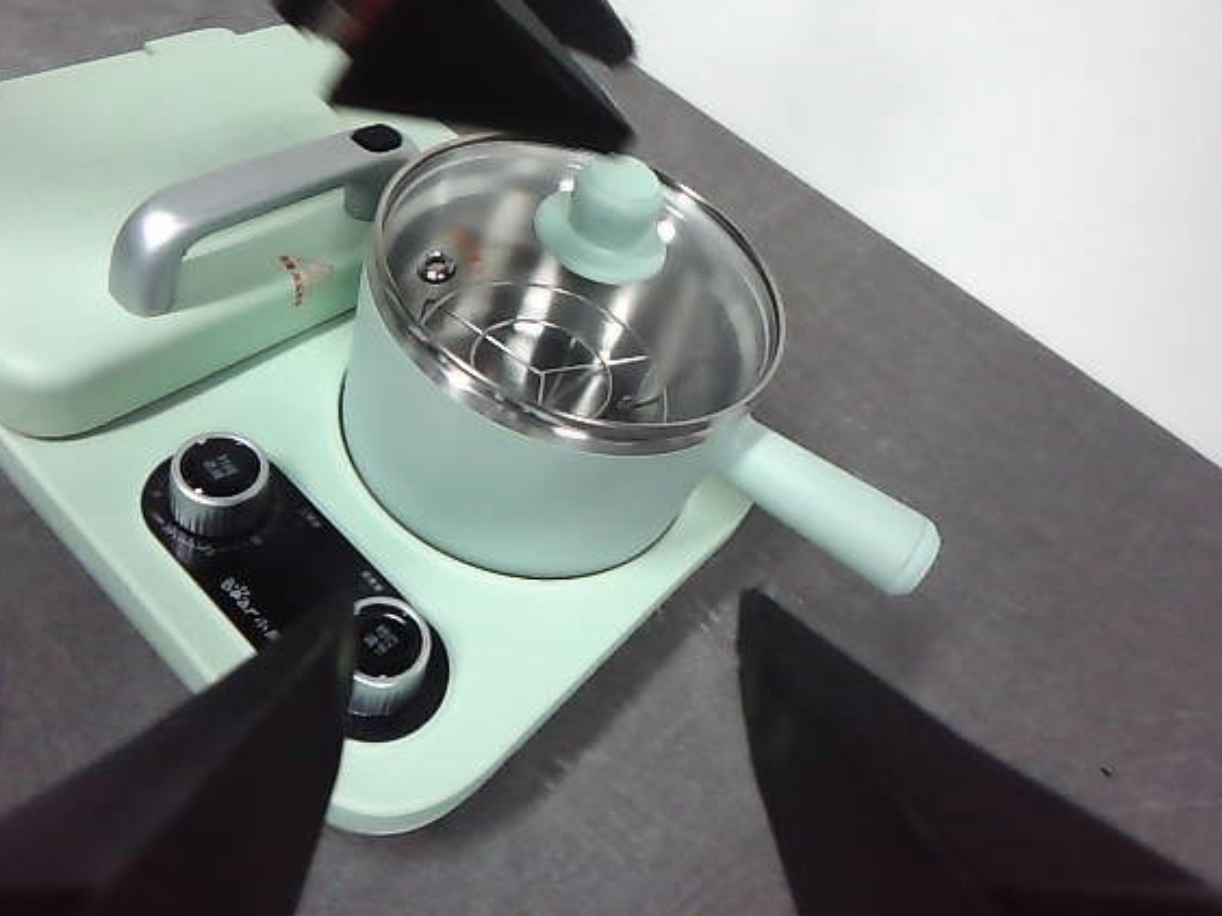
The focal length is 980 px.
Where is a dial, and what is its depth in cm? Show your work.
Position in the image: (220, 476)
Endpoints: (220, 433), (220, 539)
Size in the image = 539 - 433 = 106 px
True size ≈ 3.8 cm
Distance from the camera = focal length × true size / size in the image = 980 × 3.8 / 106 = 35.1 cm
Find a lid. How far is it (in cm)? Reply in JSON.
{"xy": [535, 335], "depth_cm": 40.8}
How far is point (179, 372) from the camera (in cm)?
37.0
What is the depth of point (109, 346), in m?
0.346
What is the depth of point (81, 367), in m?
0.339
